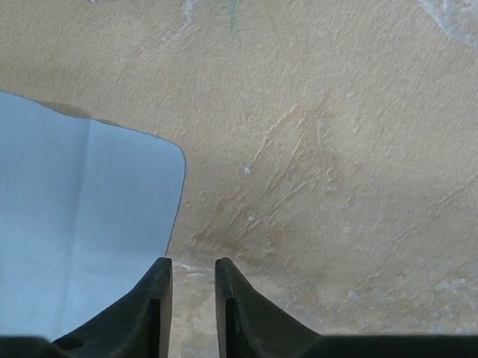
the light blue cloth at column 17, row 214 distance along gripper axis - 1.2 in
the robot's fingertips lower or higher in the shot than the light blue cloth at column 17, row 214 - lower
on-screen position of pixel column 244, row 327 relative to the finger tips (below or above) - below
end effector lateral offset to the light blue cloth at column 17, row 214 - left by 3.0 in
